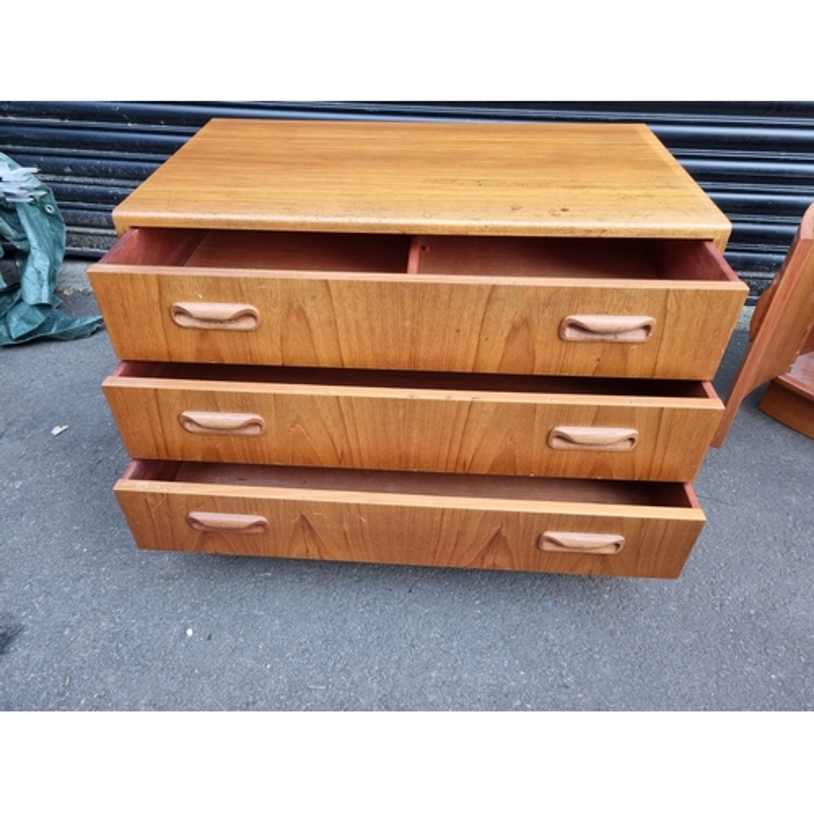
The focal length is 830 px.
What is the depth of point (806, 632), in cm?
122.5
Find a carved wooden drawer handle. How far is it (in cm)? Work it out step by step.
Position in the image: (606, 328)
Endpoints: (560, 329), (655, 326)
Size in the image = sqrt((655 - 560)**2 + (329 - 326)**2) = 95 px
Real size ~ 11.3 cm
Depth = focal length * real size / size in the image = 830 * 11.3 / 95 = 98.7 cm
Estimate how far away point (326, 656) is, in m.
1.20
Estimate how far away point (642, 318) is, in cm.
99.1
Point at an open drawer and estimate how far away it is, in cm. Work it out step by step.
Position in the image: (422, 301)
Endpoints: (95, 292), (739, 306)
Size in the image = sqrt((739 - 95)**2 + (306 - 292)**2) = 644 px
Real size ~ 79.1 cm
Depth = focal length * real size / size in the image = 830 * 79.1 / 644 = 101.9 cm
